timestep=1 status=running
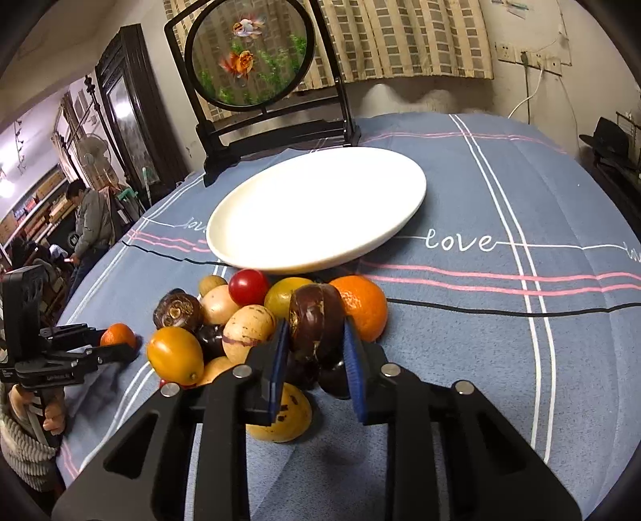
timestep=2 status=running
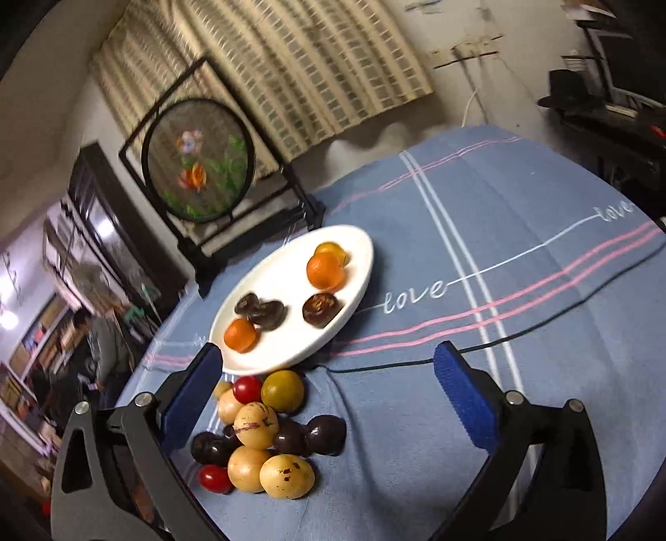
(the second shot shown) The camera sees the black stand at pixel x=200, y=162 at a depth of 19 in.
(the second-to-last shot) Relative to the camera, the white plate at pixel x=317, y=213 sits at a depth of 11 in.
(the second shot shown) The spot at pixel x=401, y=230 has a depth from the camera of 13 in.
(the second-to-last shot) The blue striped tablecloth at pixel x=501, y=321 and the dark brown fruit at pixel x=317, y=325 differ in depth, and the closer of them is the dark brown fruit.
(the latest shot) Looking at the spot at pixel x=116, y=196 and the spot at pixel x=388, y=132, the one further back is the spot at pixel x=116, y=196.
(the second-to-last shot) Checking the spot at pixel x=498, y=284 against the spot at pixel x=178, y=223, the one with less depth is the spot at pixel x=498, y=284.
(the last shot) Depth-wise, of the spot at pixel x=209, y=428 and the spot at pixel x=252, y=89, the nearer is the spot at pixel x=209, y=428.
